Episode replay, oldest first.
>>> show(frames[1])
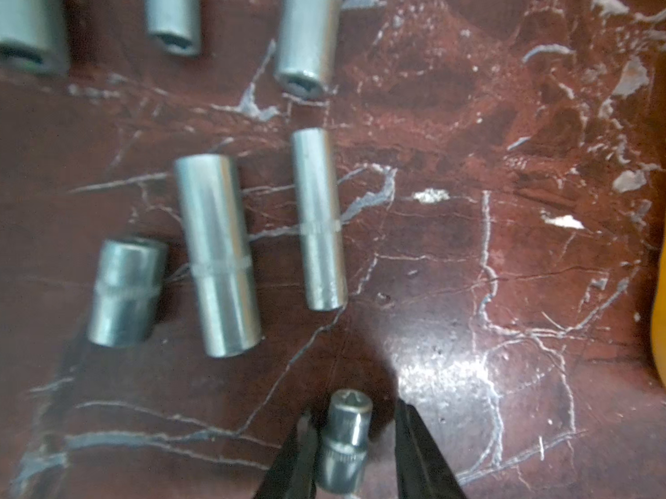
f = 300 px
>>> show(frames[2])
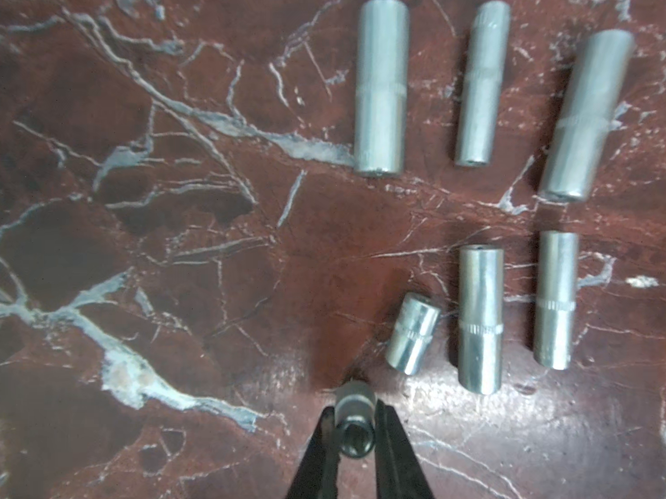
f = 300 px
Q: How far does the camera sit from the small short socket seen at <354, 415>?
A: 89 mm.
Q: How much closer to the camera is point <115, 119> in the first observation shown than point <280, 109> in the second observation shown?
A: 26 mm.
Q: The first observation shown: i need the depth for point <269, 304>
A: 93 mm.
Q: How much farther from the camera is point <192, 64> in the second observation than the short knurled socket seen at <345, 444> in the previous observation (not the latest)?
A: 22 mm.
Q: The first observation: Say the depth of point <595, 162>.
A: 95 mm.
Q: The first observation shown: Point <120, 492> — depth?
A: 97 mm.
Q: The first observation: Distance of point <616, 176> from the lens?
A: 96 mm.
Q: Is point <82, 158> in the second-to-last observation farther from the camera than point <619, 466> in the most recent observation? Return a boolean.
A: False
